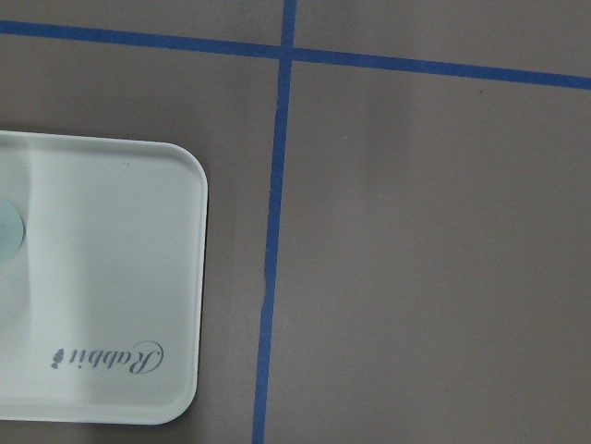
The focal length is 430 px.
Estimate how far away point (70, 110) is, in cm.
33.2
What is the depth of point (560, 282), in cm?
37.1
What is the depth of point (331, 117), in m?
0.347
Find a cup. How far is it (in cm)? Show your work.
Pixel: (8, 231)
Edges: (12, 203), (12, 257)
Size in pixels = 257 - 203 = 54 px
Real size ~ 4.3 cm
Depth = focal length * real size / size in pixels = 430 * 4.3 / 54 = 34.2 cm
